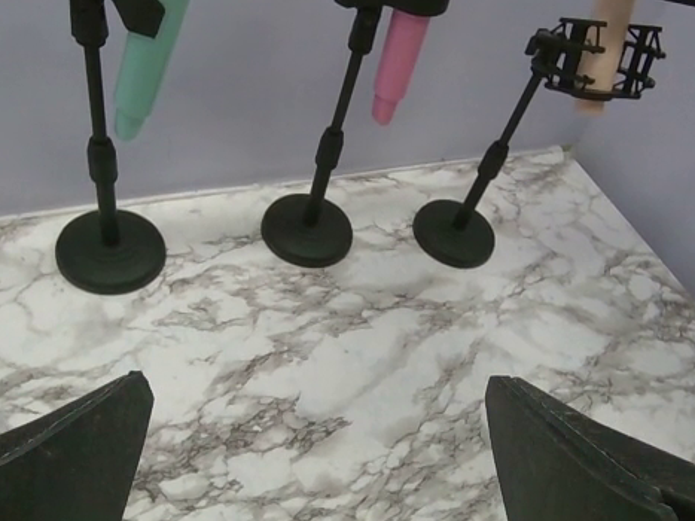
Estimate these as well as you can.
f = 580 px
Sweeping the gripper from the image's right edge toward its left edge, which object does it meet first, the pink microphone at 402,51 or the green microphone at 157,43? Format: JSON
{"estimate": "the pink microphone"}
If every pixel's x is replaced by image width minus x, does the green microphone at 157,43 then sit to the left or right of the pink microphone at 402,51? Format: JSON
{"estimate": "right"}
